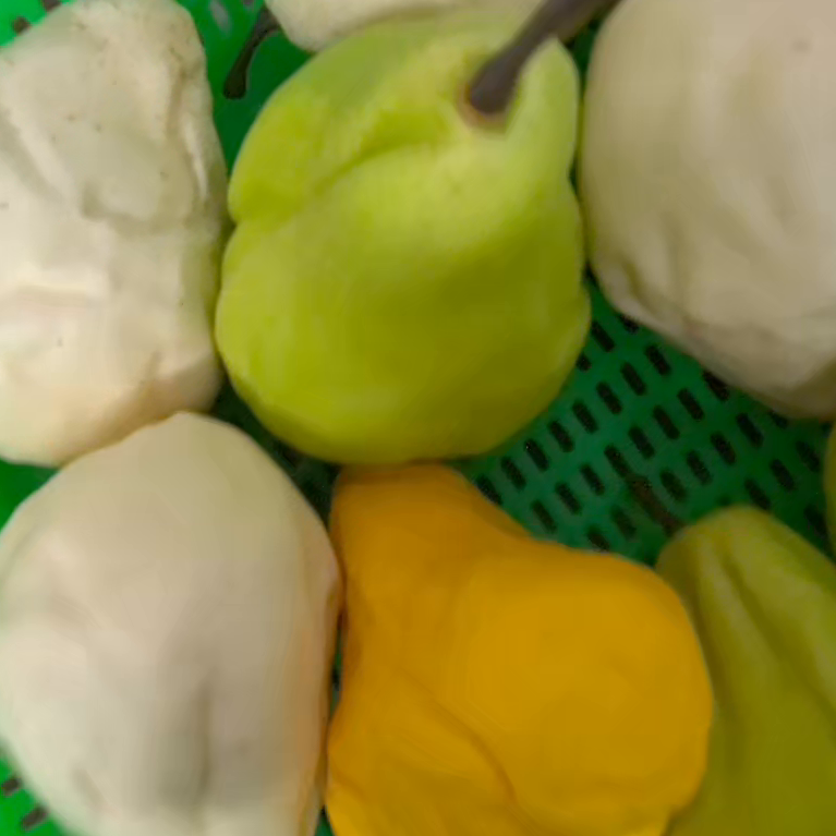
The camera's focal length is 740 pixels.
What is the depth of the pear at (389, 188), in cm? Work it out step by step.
Actual span: about 5.9 cm
Opposite edges: (234, 171), (579, 211)
Span in pixels = sqrt((579 - 234)^2 + (211 - 171)^2) = 347 px
Depth = focal length * actual span / span in pixels = 740 * 5.9 / 347 = 12.6 cm
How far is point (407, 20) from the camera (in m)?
0.126
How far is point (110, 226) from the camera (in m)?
0.128
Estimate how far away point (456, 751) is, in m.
0.117
